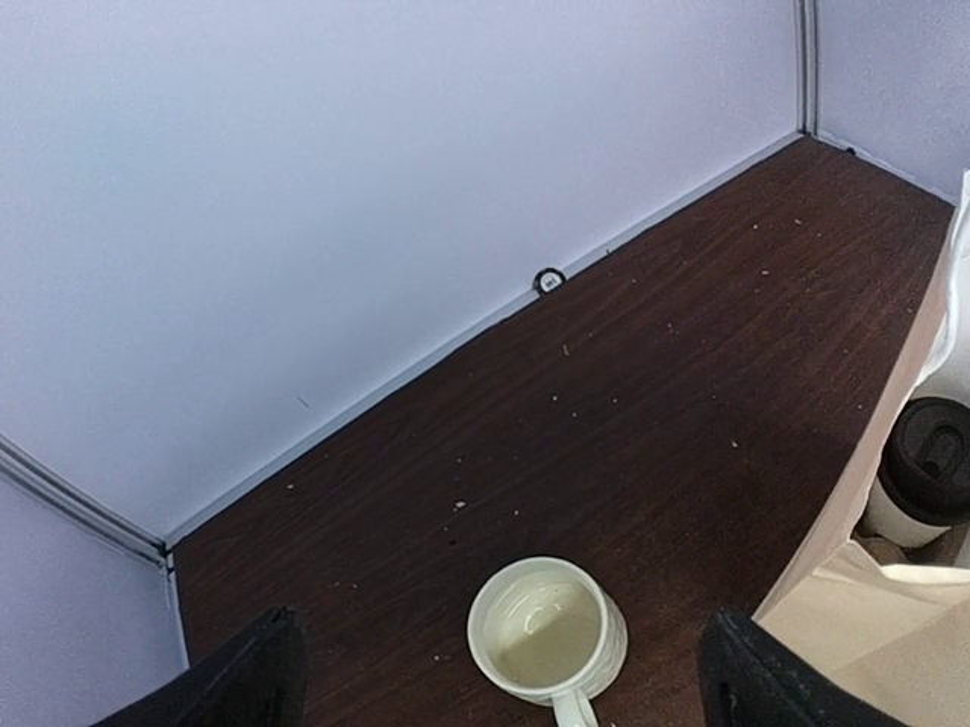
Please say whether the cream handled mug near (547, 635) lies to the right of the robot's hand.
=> Yes.
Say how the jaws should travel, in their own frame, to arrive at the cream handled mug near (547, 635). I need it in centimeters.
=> 3.3 right, 22.6 down and 17.1 forward
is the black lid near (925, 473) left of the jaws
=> No.
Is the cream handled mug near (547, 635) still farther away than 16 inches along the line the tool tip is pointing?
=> No.
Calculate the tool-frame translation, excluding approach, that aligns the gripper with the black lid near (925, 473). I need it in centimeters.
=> 24.0 right and 5.1 down
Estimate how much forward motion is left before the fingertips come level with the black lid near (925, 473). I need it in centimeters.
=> 11.4
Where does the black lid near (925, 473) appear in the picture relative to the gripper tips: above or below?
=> Above.
